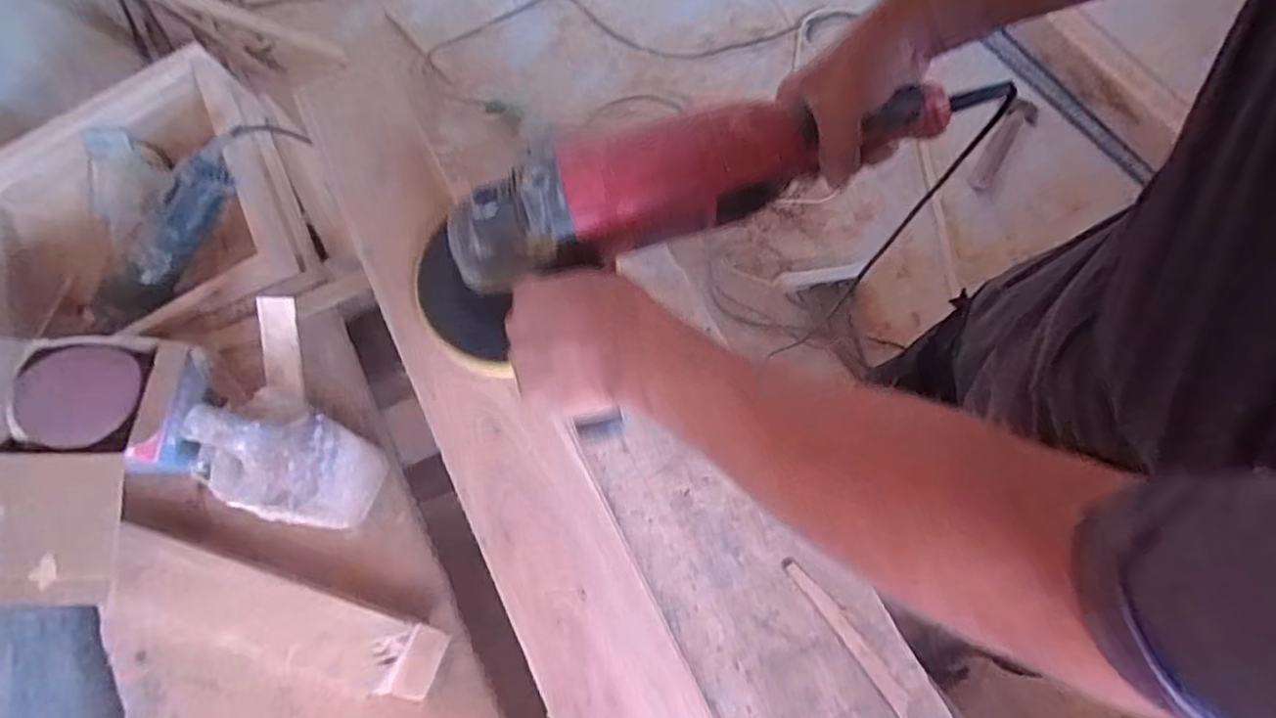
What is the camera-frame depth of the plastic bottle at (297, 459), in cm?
53.9
